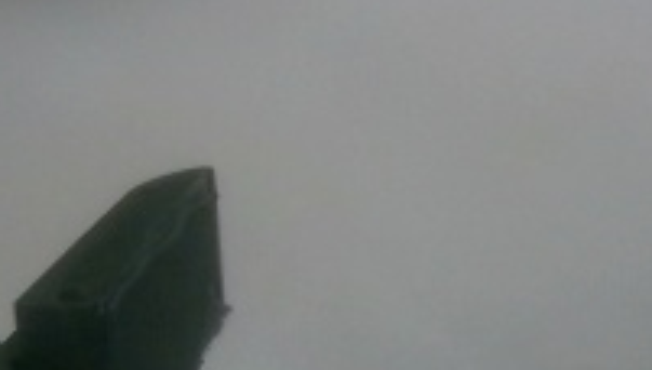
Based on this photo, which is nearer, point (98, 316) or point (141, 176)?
point (98, 316)

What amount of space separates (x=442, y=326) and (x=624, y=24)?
188mm

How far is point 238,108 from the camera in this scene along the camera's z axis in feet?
0.898

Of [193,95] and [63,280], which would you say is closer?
[63,280]

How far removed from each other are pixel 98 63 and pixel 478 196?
180 mm

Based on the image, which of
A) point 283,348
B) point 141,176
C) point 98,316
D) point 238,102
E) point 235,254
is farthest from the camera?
point 238,102

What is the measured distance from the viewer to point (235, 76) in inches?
11.54

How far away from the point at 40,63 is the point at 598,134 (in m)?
0.234

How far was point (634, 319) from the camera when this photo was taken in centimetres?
17.6

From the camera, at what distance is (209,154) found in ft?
0.826

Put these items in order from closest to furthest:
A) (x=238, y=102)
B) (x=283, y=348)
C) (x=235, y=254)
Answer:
(x=283, y=348) < (x=235, y=254) < (x=238, y=102)

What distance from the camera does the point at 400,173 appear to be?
23.2 centimetres

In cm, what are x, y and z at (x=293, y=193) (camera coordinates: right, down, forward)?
(-1.0, 0.3, 23.1)

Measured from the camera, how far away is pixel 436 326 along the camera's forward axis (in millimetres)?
183

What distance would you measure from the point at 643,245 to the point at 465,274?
0.053 metres

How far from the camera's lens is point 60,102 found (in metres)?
0.288

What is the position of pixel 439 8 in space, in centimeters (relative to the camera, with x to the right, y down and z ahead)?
(5.4, -8.3, 32.5)

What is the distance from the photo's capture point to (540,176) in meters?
0.224

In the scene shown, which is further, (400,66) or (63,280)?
(400,66)

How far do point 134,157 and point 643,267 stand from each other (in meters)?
0.171

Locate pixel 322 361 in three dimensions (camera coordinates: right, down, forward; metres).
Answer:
(0.000, 0.044, 0.178)

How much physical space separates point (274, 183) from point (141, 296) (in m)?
0.161

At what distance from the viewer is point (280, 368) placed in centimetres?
17.8
